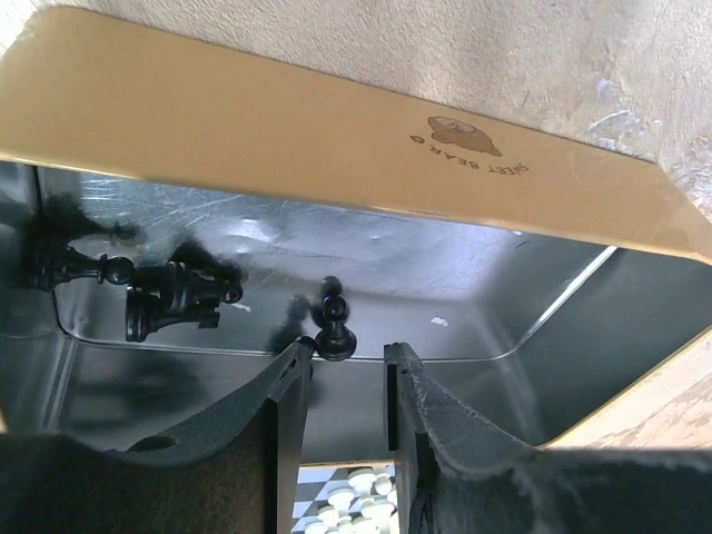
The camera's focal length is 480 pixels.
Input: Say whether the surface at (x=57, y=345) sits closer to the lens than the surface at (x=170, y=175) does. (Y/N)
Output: N
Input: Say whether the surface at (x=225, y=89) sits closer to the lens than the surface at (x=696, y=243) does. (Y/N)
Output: Y
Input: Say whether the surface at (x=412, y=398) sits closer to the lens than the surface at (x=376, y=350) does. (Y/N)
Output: Y
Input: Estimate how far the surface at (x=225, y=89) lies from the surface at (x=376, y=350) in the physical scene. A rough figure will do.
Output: 13 cm
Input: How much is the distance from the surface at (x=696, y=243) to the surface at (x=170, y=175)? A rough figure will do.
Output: 12 cm
